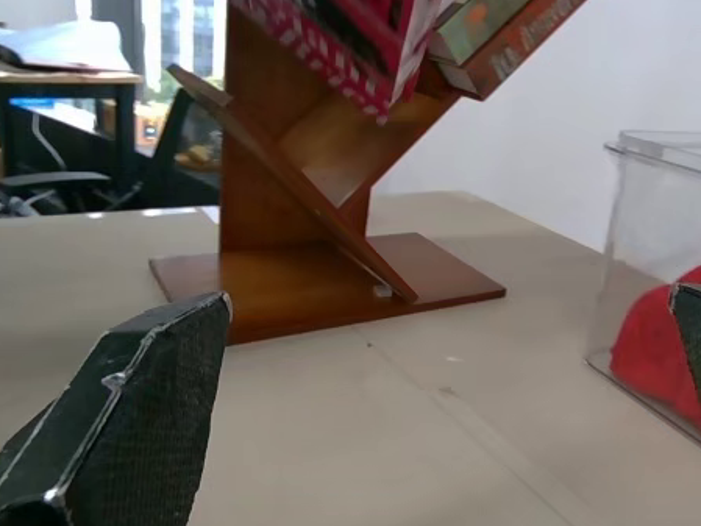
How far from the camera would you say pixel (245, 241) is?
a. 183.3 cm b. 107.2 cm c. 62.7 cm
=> c.
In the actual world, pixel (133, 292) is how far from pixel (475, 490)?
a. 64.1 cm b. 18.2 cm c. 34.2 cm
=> c.
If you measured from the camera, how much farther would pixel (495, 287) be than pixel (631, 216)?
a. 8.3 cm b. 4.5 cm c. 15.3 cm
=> c.
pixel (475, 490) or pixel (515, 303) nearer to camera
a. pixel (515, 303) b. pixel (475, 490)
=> b.
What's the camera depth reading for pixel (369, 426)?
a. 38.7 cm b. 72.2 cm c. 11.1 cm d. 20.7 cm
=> a.
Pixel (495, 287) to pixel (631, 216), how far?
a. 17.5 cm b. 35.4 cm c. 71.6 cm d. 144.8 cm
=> a.
